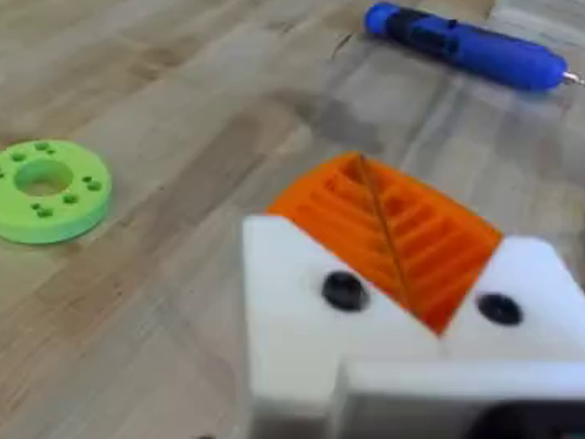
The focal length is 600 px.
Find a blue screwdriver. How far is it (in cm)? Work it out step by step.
Location: (513, 61)
Edge pixels: (469, 69), (481, 28)
Apparent size = √((481 - 469)² + (69 - 28)²) = 43 px
Real size ≈ 4.4 cm
Distance = focal length · real size / apparent size = 600 · 4.4 / 43 = 61.4 cm
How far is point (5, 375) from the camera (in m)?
0.300
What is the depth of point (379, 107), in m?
0.555
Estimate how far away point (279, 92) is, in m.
0.555
